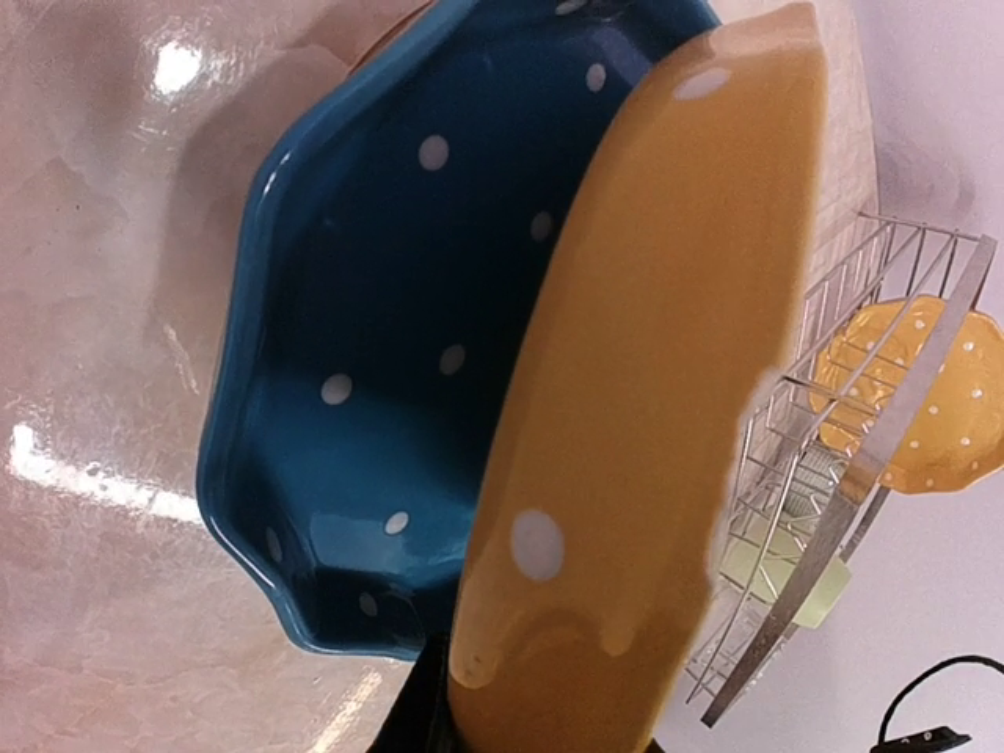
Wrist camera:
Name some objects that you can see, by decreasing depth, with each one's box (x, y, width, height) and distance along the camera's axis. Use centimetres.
1. yellow polka dot plate: [814, 296, 190, 198], 35.0 cm
2. blue polka dot bowl: [198, 0, 517, 657], 10.6 cm
3. yellow polka dot plate: [449, 5, 378, 748], 5.5 cm

